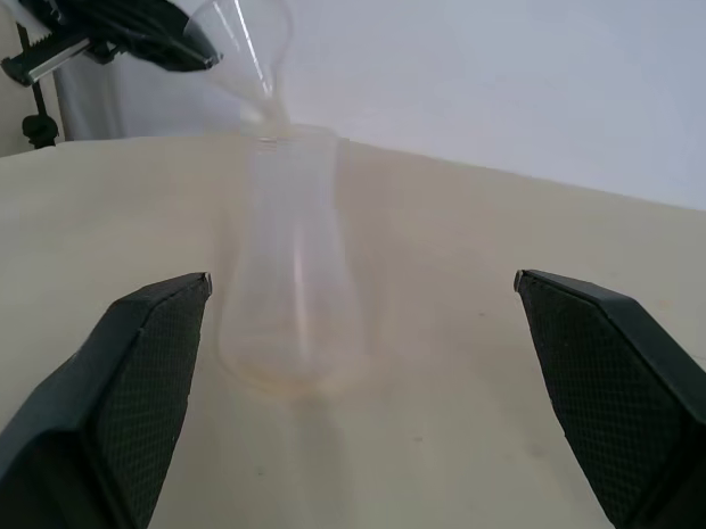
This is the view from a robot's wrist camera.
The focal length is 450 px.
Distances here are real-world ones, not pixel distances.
- Length of the straight line joining pixel 614,502 and pixel 84,354? No need to be exact.
- The vector from pixel 614,502 to pixel 84,354 has a length of 0.08 m.
- Say the depth of pixel 633,332. No need to be exact.
- Along the camera's viewing axis, pixel 633,332 is 0.07 m out.
- How far does pixel 84,354 lie from the point of view of this shot? No need to be exact.
- From the lens, pixel 84,354 is about 0.06 m away.
- Find the distance between pixel 658,517 and the camera. No need to be exact.
- The distance from the camera to pixel 658,517 is 0.06 m.
- Tell me: pixel 410,444 or pixel 614,502, which is nearer the camera?
- Of pixel 410,444 and pixel 614,502, the shallower in depth is pixel 614,502.
- Tell me how far into the scene pixel 642,494 sits, measured from the camera. No need to be exact.
- Pixel 642,494 lies at roughly 0.06 m from the camera.
